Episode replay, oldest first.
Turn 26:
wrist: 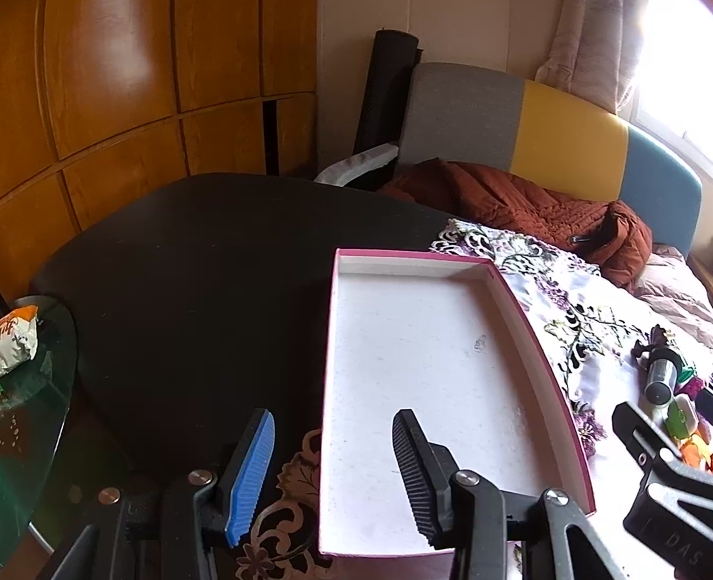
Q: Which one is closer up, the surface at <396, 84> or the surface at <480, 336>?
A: Should be the surface at <480, 336>.
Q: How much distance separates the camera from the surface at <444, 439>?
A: Roughly 0.209m.
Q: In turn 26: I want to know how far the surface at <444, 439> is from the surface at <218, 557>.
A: Best guess: 0.184m.
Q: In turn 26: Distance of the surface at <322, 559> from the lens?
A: Looks like 0.140m.
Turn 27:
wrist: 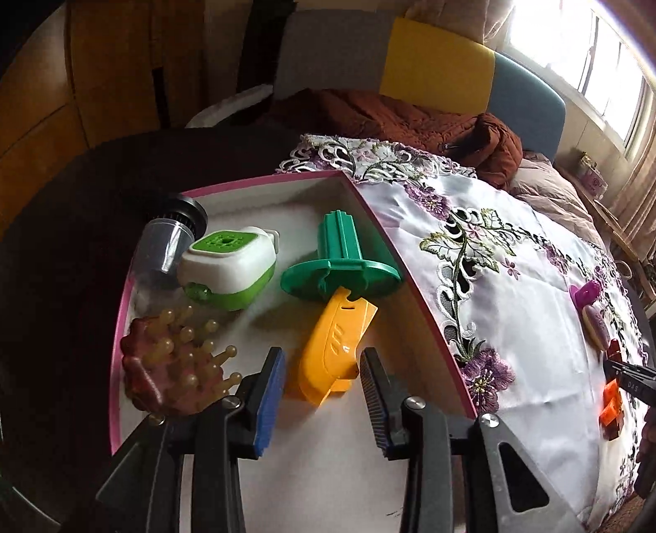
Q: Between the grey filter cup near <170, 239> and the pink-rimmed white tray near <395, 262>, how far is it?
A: approx 0.155m
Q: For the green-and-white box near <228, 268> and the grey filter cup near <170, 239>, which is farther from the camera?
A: The grey filter cup is further.
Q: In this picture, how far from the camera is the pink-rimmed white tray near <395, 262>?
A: About 0.170m from the camera.
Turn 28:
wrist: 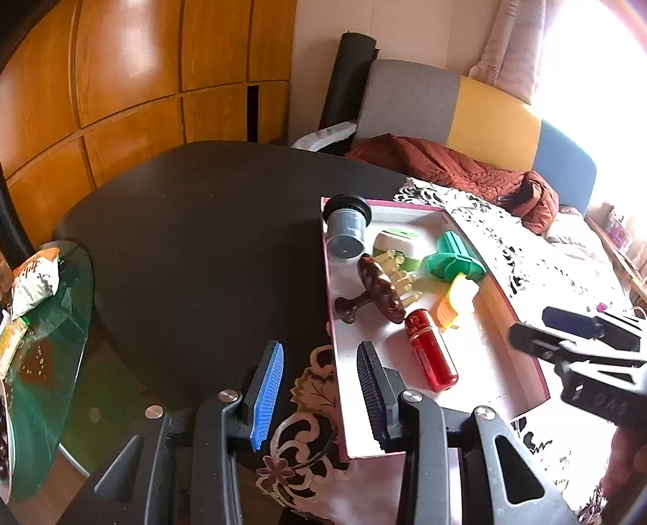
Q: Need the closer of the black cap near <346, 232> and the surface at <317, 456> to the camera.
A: The surface at <317, 456>.
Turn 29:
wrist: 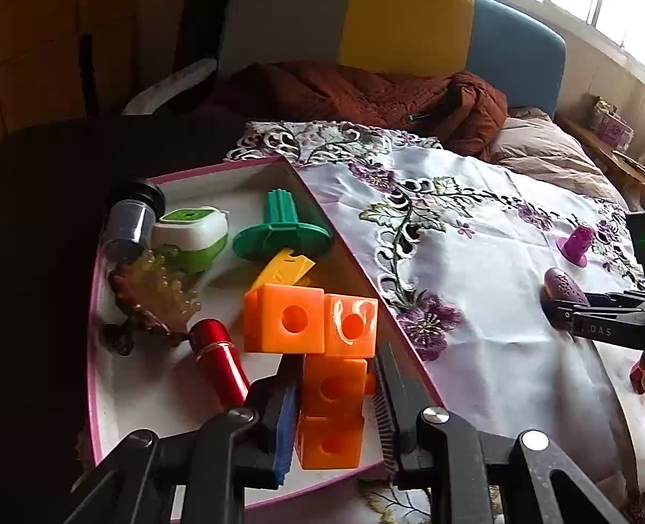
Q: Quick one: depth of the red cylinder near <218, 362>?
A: The depth is 0.178m.
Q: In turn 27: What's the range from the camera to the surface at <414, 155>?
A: That's 0.341m.
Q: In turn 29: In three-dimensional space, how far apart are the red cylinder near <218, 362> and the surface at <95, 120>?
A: Looks like 0.576m.
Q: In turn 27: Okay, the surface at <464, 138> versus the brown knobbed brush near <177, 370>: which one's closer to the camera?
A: The brown knobbed brush near <177, 370> is closer.
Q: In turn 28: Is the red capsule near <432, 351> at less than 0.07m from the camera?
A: No
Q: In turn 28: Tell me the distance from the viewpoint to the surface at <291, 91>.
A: It's roughly 1.219m from the lens.
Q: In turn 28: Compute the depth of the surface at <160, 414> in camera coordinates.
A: Looks like 0.059m.
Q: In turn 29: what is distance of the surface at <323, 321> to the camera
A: Approximately 0.097m.
